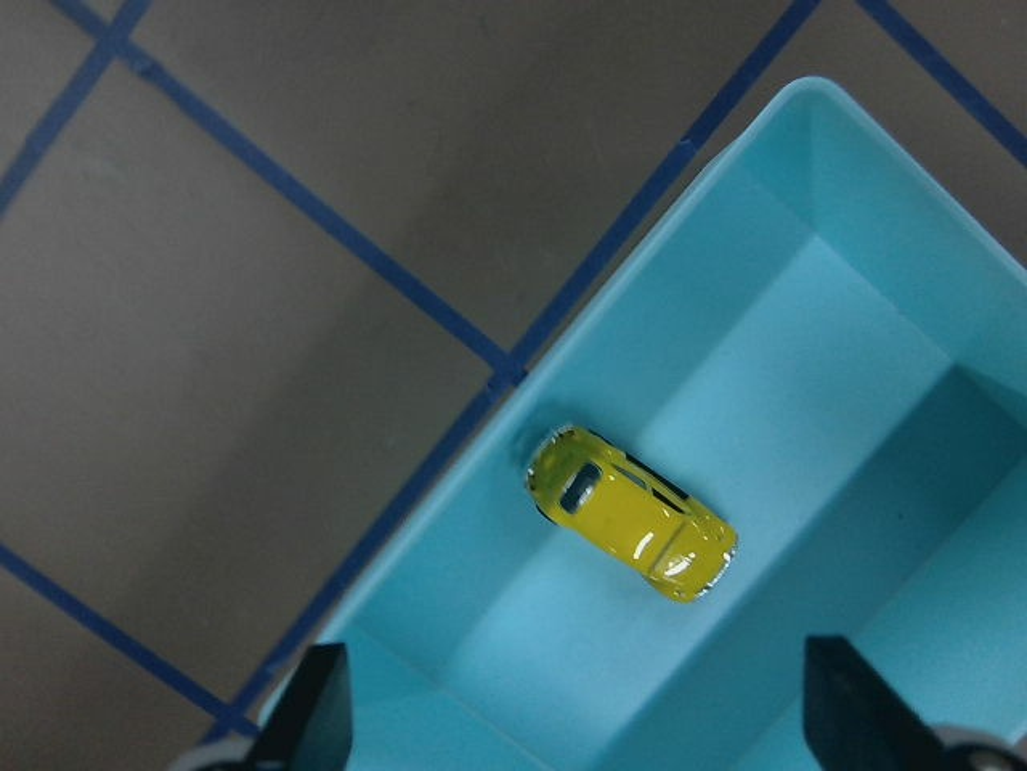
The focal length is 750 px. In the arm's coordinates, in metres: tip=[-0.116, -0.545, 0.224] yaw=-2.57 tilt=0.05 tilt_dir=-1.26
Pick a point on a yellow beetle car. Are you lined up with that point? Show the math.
Yellow beetle car: pixel (597, 490)
Where the gripper would land: (538, 480)
Offset right in the picture ≈ 0.027 m
Offset up in the picture ≈ -0.004 m
Picture right, in the arm's axes = (cos(yaw), sin(yaw)) = (cos(-2.57), sin(-2.57)) = (-0.841, -0.541)
Picture up, in the arm's axes = (-sin(yaw), cos(yaw)) = (0.541, -0.841)
Move = offset right × picture right + offset up × picture up = 0.027 × (-0.841, -0.541) + (-0.004) × (0.541, -0.841) = (-0.025, -0.011) m
Goal = tip + move = (-0.116, -0.545) + (-0.025, -0.011) = (-0.141, -0.556) m
Length of the move = √((-0.025)² + (-0.011)²) = 0.027 m
Lined up (within 0.02 m)? 0.027 ≥ 0.02, so no
